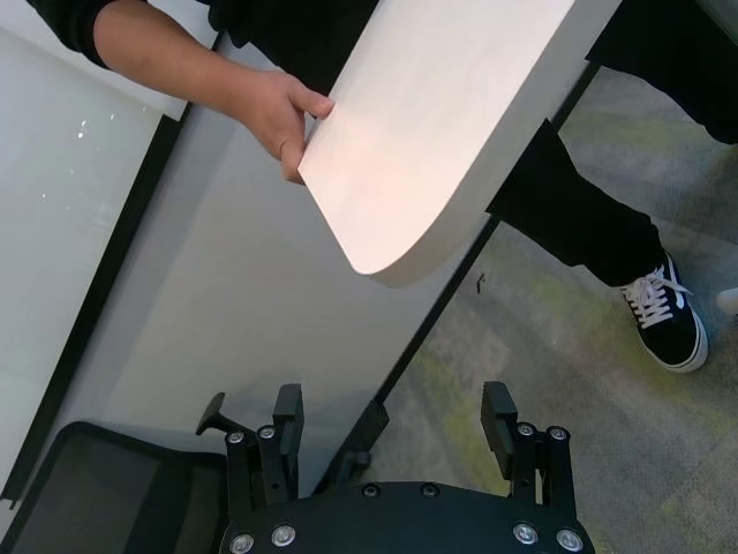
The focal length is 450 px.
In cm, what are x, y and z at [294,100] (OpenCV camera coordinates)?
(-7.5, -18.7, 48.2)

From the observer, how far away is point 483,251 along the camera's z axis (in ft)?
5.649

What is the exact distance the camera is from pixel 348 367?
1810 millimetres

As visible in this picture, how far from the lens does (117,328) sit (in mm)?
1496

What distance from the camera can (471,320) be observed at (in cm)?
161.0

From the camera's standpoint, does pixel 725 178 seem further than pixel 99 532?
No

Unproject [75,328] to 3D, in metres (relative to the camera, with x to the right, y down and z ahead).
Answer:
(-0.936, 0.169, 1.448)

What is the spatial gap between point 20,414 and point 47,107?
1.019 metres

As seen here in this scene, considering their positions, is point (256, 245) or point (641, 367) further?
point (256, 245)

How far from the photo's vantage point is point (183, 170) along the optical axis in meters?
1.356

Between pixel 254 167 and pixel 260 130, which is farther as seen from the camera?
pixel 254 167

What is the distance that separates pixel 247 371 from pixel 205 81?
4.420 ft

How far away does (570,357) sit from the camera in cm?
115.8

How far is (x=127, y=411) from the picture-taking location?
1.627 meters

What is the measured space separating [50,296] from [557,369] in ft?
4.910

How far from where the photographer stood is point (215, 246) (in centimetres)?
147.2

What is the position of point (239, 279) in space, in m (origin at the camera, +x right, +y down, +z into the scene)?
(-0.428, 0.013, 1.539)

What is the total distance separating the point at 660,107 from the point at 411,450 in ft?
4.300

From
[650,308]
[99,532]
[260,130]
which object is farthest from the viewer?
[99,532]

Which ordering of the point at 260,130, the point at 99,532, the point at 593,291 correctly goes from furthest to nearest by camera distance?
1. the point at 99,532
2. the point at 593,291
3. the point at 260,130

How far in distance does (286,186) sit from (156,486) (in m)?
1.118

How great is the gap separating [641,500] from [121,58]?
1119mm

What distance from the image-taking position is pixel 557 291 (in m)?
1.299
